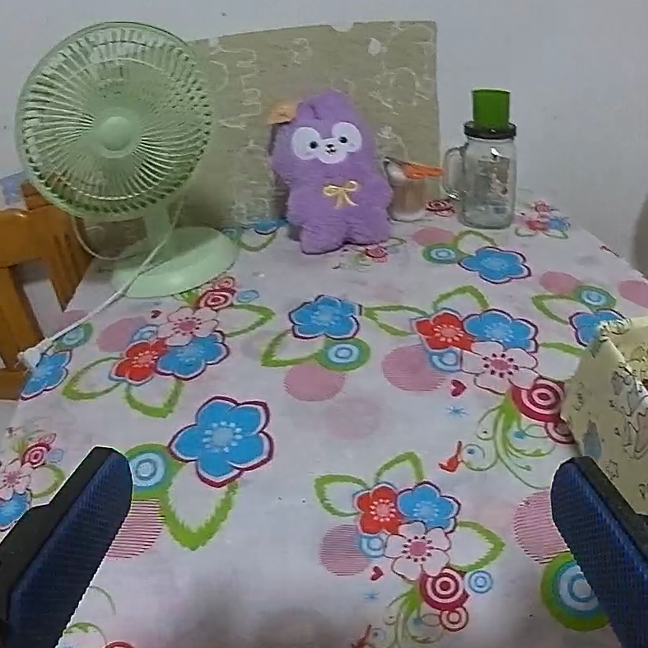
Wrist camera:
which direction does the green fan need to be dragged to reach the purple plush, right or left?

right

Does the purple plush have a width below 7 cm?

no

